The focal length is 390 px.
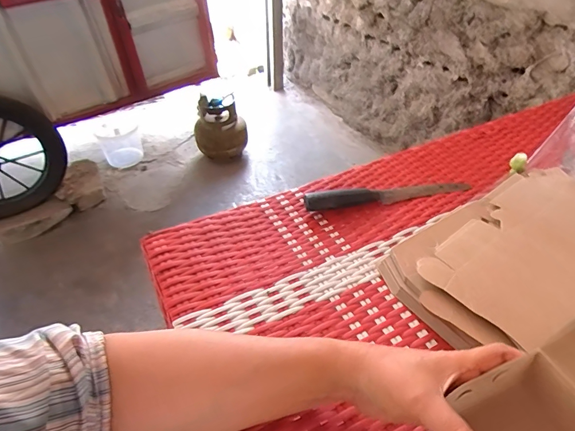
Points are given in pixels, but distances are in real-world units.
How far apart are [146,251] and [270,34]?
7.533 ft

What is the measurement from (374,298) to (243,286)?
0.149 meters

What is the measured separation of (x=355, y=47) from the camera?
6.254 feet

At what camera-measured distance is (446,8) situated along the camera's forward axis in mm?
1448

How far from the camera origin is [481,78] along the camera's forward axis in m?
1.395

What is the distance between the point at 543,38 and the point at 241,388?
1.384 meters

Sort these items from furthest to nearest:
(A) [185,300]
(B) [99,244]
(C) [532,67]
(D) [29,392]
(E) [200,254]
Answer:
(B) [99,244]
(C) [532,67]
(E) [200,254]
(A) [185,300]
(D) [29,392]

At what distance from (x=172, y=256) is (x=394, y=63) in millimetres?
1559

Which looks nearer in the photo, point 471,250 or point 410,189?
point 471,250

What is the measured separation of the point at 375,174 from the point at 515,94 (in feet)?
3.309

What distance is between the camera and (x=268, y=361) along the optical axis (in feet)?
1.031

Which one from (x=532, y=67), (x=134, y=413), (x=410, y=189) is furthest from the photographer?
(x=532, y=67)

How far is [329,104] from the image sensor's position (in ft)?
7.427

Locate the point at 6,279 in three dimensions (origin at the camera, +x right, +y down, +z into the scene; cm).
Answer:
(-100.7, 23.1, 138.4)

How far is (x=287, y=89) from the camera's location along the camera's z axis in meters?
2.551

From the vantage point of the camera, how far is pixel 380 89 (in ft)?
6.096

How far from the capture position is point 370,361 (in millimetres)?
300

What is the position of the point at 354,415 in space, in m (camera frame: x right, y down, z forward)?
(0.060, 0.177, 0.344)

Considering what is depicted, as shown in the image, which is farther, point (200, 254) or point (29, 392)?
point (200, 254)

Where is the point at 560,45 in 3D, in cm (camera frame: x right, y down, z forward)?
(81.7, -50.9, 115.9)

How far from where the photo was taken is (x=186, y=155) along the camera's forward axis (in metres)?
1.981

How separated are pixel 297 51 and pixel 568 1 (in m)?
1.530

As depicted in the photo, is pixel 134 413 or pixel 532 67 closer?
pixel 134 413
